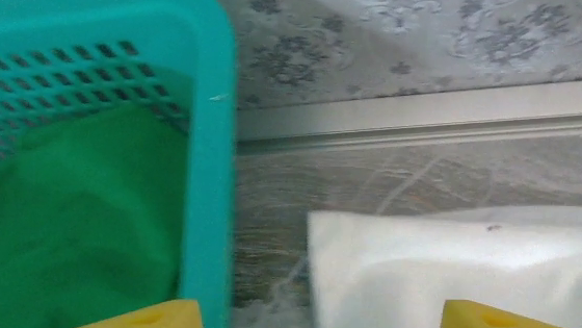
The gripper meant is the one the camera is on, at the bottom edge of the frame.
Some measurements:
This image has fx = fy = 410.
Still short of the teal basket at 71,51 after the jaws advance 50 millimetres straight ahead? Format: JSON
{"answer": true}

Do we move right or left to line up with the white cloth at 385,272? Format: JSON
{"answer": "right"}

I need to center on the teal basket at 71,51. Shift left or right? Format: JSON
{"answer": "left"}

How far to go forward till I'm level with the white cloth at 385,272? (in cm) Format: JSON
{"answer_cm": 9.8}

